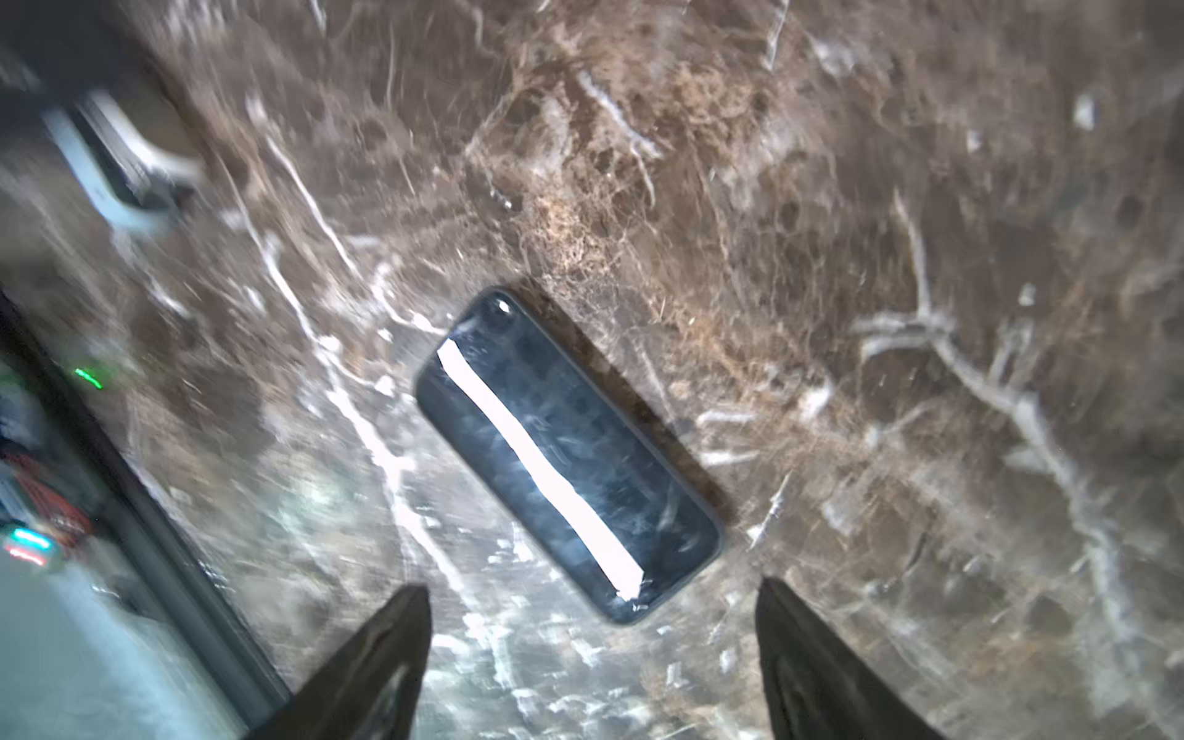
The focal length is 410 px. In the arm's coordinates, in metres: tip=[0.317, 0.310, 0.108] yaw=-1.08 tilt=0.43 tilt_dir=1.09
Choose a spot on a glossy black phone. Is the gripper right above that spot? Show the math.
Glossy black phone: pixel (586, 481)
Spot straight below the gripper: (639, 466)
Offset right in the picture ≈ -0.025 m
Offset up in the picture ≈ -0.008 m
Picture right, in the arm's axes = (cos(yaw), sin(yaw)) = (cos(-1.08), sin(-1.08)) = (0.471, -0.882)
Picture up, in the arm's axes = (-sin(yaw), cos(yaw)) = (0.882, 0.471)
Move = offset right · picture right + offset up · picture up = -0.025 · (0.471, -0.882) + (-0.008) · (0.882, 0.471) = (-0.019, 0.018) m
New position = tip + move = (0.317, 0.310) + (-0.019, 0.018) = (0.298, 0.328) m
Distance to move = √((-0.019)² + 0.018²) = 0.026 m
Lined up (within 0.02 m)? 0.026 ≥ 0.02, so no
